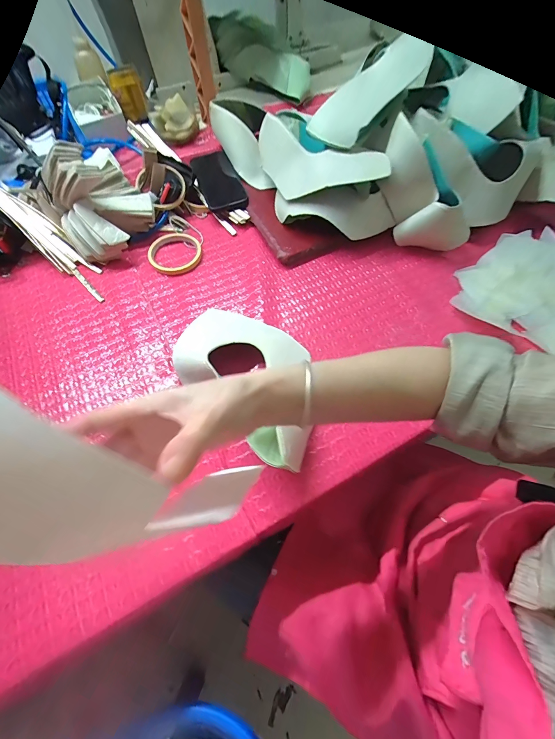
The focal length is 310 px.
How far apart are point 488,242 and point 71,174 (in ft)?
2.23

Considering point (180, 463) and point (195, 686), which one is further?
point (195, 686)

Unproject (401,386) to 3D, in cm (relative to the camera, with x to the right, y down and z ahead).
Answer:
(10.5, 1.4, 26.6)

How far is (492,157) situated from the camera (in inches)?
18.76

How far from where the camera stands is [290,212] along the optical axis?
534mm

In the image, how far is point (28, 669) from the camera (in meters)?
0.29

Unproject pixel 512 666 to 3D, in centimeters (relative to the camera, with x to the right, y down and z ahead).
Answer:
(15.7, 19.9, 20.9)

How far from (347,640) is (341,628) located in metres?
0.01

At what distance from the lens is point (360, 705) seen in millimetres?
344

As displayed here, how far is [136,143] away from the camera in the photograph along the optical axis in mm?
638

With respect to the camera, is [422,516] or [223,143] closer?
[422,516]

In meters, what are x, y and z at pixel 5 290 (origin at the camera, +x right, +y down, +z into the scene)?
(-0.450, -0.130, 0.519)

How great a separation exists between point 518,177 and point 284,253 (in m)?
0.37

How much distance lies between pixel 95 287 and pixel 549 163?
2.546 ft

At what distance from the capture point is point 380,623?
378 millimetres

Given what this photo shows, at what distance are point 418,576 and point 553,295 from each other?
0.46 meters

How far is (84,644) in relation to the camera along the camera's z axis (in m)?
0.30

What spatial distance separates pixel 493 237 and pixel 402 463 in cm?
41.3

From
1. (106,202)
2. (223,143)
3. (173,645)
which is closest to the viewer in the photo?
(106,202)

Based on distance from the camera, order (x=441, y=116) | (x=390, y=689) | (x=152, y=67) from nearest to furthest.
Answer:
1. (x=390, y=689)
2. (x=441, y=116)
3. (x=152, y=67)

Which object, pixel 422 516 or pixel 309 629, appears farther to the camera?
pixel 422 516

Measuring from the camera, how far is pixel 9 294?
515mm

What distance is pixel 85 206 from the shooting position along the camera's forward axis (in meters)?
0.50
